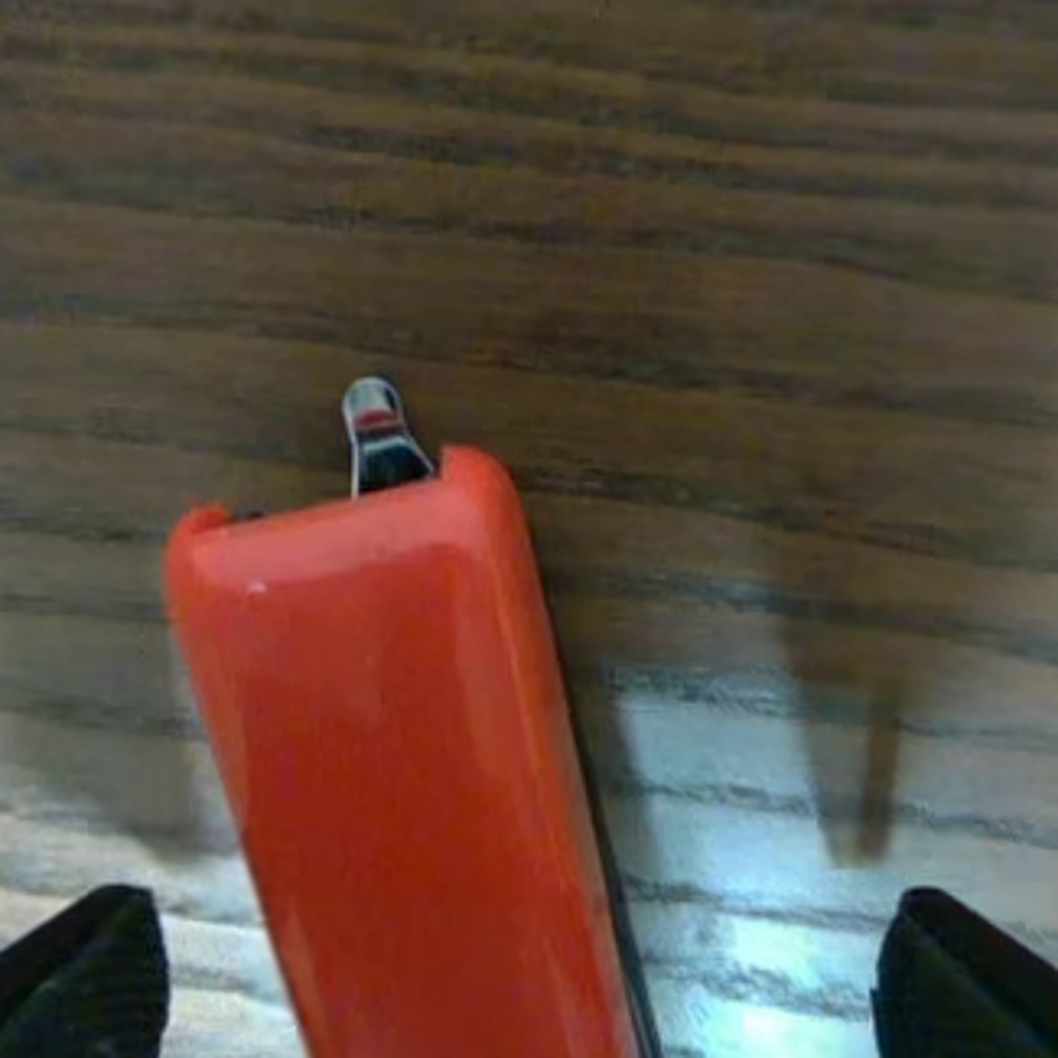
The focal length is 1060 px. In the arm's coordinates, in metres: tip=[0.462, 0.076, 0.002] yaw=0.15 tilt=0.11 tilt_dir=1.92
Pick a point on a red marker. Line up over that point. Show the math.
Red marker: pixel (408, 795)
Spot straight below the gripper: (501, 944)
Error right in the picture ≈ -0.005 m
Error up in the picture ≈ 0.025 m
Picture right, in the arm's axes = (cos(yaw), sin(yaw)) = (cos(0.15), sin(0.15)) = (0.989, 0.149)
Picture up, in the arm's axes = (-sin(yaw), cos(yaw)) = (-0.149, 0.989)
Move = error right · picture right + error up · picture up = -0.005 · (0.989, 0.149) + 0.025 · (-0.149, 0.989) = (-0.009, 0.024) m
New position = tip + move = (0.462, 0.076) + (-0.009, 0.024) = (0.453, 0.100) m
Distance to move = √((-0.009)² + 0.024²) = 0.026 m
Lined up to begin with (within 0.02 m)? 0.026 ≥ 0.02, so no
